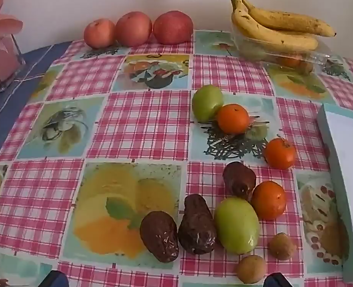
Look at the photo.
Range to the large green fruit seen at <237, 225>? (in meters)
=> 0.177
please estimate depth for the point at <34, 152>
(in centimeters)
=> 28.5
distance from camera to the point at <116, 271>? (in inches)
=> 7.2
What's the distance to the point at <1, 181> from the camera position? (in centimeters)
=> 25.7
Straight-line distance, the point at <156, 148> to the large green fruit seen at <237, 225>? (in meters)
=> 0.135
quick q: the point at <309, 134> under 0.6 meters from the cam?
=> Yes
